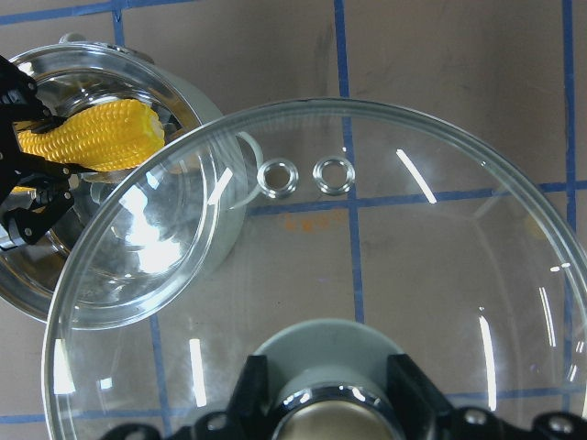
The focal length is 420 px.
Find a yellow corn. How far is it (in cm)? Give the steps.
Location: (111, 137)
Edges: (83, 111), (103, 171)
Apparent size = sqrt((103 - 83)^2 + (171 - 111)^2) = 63 px
True size: about 5.1 cm
Depth = focal length * true size / apparent size = 420 * 5.1 / 63 = 34.0 cm
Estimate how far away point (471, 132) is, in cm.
46.0
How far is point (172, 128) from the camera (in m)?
0.387
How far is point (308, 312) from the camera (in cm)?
48.0
